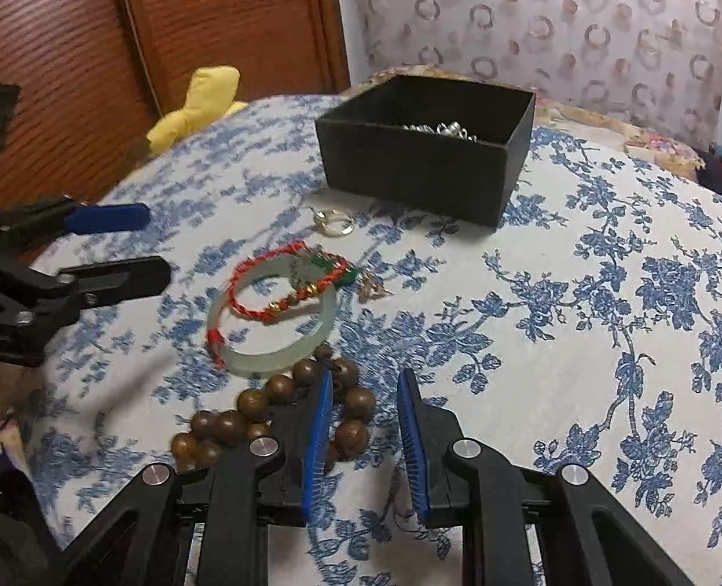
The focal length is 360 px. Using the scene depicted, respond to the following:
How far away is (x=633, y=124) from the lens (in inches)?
54.18

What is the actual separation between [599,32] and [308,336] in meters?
2.085

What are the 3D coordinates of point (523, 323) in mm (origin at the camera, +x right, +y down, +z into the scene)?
(79, 15, 162)

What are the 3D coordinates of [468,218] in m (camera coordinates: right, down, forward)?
(0.066, -0.046, 0.212)

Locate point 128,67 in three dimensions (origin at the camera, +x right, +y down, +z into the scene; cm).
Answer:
(-58.7, -56.6, 61.8)

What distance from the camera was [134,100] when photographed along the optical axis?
0.682 m

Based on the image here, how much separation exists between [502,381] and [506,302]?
4.5 cm

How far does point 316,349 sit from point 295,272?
2.09 inches

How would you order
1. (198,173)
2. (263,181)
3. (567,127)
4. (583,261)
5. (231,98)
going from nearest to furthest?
(583,261) < (263,181) < (198,173) < (231,98) < (567,127)

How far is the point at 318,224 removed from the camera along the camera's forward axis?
0.231 metres

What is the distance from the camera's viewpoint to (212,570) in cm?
4.2

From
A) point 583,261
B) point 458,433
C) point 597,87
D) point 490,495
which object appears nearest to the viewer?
point 490,495

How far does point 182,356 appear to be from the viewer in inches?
6.81

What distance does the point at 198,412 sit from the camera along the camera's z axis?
0.138 meters

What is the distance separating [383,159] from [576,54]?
6.445 feet

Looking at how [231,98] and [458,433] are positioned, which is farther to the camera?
[231,98]

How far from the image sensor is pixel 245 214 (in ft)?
0.835

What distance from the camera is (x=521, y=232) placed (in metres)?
0.204

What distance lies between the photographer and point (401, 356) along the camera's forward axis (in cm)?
15.9

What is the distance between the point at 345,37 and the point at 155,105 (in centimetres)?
165.3

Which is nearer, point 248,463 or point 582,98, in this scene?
point 248,463

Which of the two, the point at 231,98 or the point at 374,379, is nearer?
the point at 374,379

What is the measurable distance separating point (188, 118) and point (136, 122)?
0.310m
